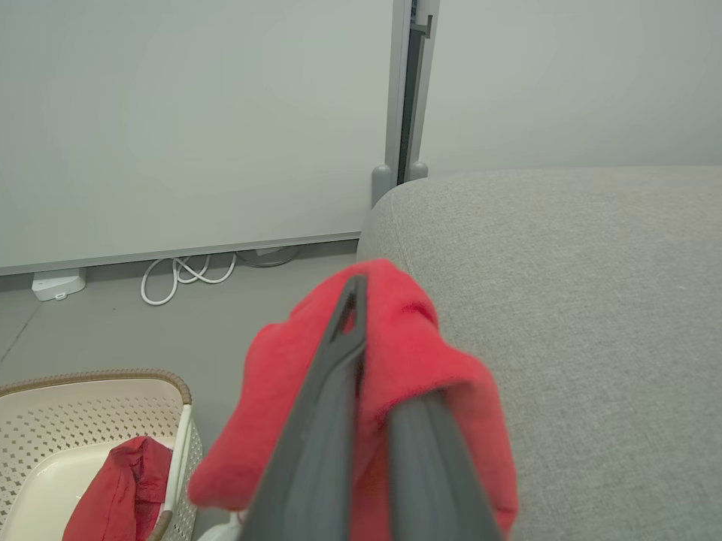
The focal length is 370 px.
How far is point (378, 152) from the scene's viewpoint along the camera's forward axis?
0.722 metres

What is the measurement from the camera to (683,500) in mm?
182

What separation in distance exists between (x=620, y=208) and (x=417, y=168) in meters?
0.427

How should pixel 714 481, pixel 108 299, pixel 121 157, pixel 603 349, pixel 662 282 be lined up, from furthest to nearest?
pixel 108 299 > pixel 121 157 > pixel 662 282 > pixel 603 349 > pixel 714 481

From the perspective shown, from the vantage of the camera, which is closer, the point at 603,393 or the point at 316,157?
the point at 603,393

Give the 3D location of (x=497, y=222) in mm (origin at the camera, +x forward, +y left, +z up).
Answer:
(373, -140, 50)

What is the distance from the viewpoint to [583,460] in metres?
0.203

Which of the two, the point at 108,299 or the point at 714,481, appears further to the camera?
the point at 108,299

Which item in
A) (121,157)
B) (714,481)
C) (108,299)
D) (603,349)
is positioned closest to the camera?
(714,481)

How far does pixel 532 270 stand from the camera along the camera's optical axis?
0.315m

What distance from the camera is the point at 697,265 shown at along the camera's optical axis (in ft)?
1.014

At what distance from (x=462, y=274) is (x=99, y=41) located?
2.024 feet

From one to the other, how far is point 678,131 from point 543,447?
95.0cm

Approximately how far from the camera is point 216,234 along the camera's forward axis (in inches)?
30.67

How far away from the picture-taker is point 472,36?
1.986 feet

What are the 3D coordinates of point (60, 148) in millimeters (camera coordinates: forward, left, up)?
(615, 507, 206)

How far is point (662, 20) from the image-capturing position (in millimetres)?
620

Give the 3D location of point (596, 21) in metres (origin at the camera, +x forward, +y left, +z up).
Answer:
(0.610, -0.415, 0.442)

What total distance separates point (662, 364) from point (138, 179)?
2.582 ft

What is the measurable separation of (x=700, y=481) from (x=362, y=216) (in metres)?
0.696

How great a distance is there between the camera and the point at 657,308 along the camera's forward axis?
0.896 ft

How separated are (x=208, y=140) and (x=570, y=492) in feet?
2.274

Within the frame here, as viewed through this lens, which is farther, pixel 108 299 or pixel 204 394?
pixel 108 299
